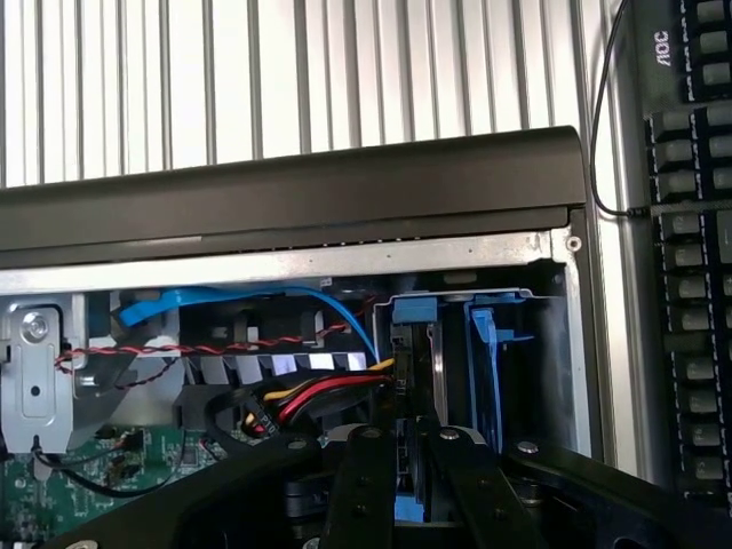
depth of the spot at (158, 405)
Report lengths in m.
0.349 m.
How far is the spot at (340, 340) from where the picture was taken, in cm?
22.9 cm.
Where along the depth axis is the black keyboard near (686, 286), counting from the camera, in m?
0.264 m.
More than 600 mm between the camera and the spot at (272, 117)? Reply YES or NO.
NO.
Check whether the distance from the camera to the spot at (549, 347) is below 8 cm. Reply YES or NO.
NO.
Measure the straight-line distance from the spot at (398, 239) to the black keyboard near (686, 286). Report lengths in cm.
20.8 cm.
